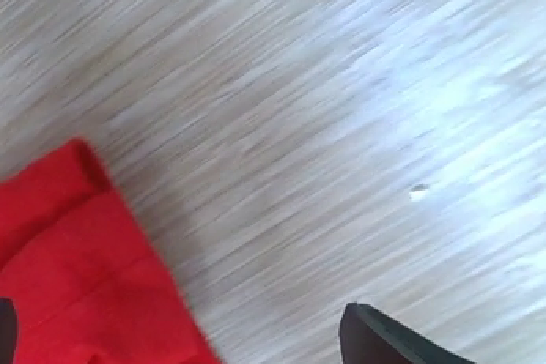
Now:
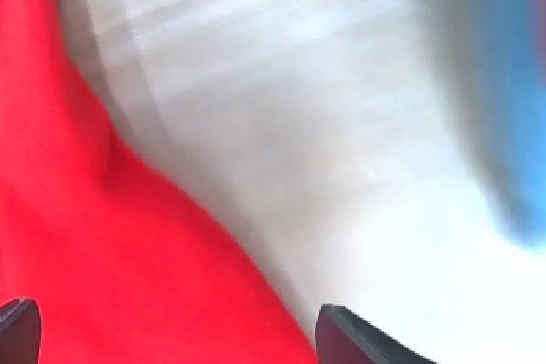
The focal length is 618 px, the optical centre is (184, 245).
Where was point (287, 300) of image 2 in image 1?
out of view
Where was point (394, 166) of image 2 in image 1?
out of view
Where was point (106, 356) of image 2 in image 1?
out of view
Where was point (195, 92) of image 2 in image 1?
out of view
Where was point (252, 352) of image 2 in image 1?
out of view
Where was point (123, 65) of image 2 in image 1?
out of view
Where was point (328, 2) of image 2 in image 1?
out of view
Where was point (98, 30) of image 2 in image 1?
out of view
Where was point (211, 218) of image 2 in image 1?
out of view
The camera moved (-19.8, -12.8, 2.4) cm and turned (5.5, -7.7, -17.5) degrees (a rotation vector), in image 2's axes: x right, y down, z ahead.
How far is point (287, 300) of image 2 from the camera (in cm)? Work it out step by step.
In image 1: out of view, so can't triangulate
Depth by eye ≈ 20.2 cm
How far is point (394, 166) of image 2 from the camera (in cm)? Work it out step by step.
In image 1: out of view, so can't triangulate
Depth by eye ≈ 18.6 cm
